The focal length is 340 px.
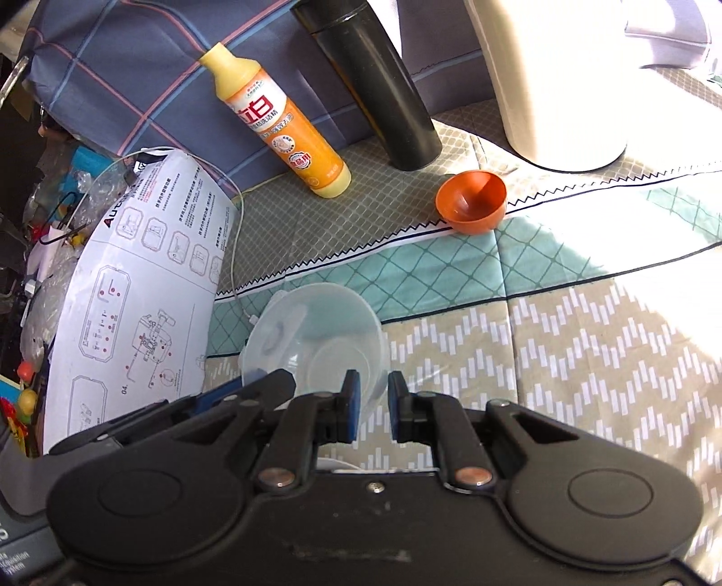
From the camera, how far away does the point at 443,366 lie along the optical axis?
0.853 ft

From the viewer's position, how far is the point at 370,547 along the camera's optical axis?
0.131ft

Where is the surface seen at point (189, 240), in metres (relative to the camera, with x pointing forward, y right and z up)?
(0.420, -0.261, 0.080)

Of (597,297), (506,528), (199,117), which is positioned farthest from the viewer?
(199,117)

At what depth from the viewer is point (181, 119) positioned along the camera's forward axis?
380 millimetres

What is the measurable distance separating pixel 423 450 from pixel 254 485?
20.7 centimetres

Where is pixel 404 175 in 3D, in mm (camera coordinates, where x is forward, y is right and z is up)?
(381, 37, 145)

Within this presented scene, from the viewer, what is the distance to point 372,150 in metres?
0.43

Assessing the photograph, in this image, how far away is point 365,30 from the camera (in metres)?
0.23

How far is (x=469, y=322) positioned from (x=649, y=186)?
0.23 metres

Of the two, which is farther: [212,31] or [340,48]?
[212,31]

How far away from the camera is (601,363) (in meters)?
0.20

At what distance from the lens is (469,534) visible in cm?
4.1

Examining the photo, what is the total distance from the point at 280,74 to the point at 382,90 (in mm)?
149

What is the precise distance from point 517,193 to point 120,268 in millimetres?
454

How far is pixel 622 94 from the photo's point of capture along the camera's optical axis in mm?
204

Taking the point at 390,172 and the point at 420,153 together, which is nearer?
the point at 420,153

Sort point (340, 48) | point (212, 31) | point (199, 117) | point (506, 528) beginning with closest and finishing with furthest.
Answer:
point (506, 528) < point (340, 48) < point (212, 31) < point (199, 117)

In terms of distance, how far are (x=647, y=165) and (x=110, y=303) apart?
61.1 centimetres

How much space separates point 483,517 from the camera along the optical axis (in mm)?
45

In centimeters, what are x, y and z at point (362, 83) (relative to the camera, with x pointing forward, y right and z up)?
(28.3, -1.1, 21.2)

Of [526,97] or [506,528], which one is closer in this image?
[506,528]

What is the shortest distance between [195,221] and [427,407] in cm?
46.2
